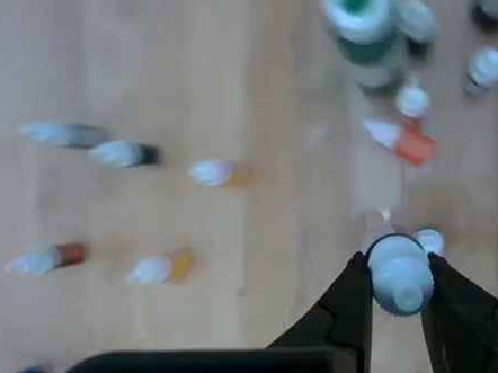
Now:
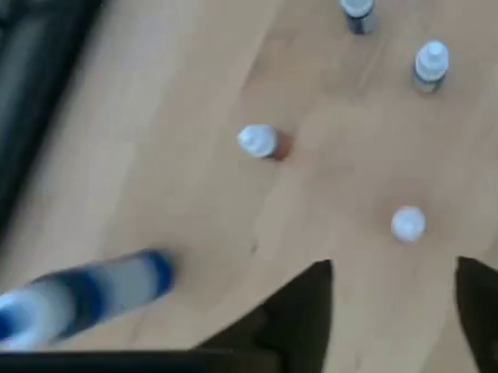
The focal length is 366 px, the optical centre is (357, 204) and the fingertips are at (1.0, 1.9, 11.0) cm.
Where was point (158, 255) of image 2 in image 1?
[29, 372]
